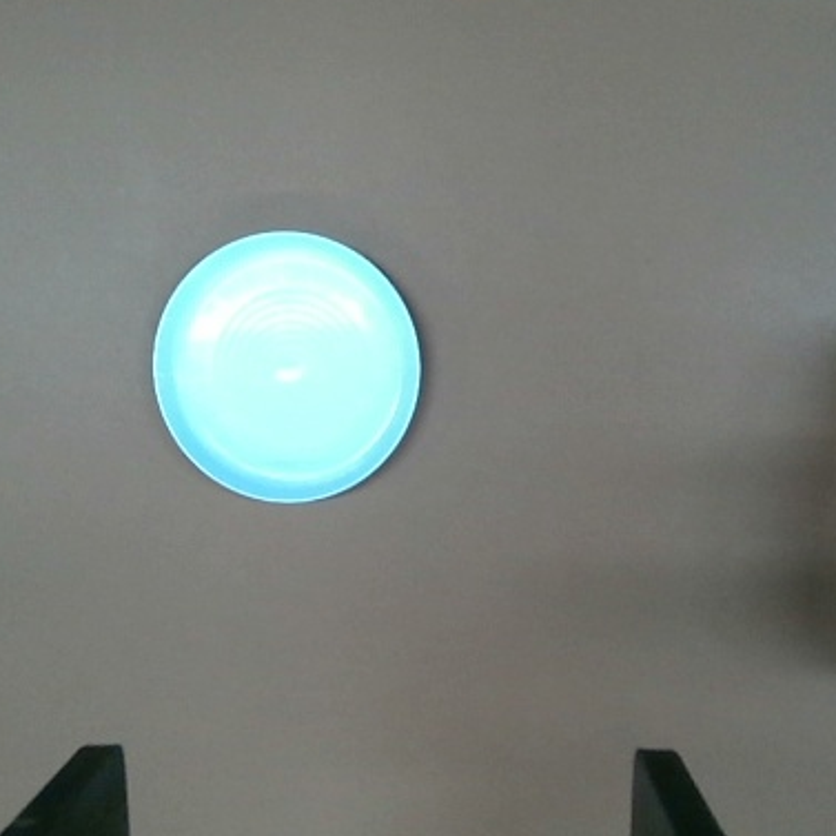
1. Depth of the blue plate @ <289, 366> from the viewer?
Roughly 60.2 cm.
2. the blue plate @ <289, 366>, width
About 18.8 cm, judging by the image.
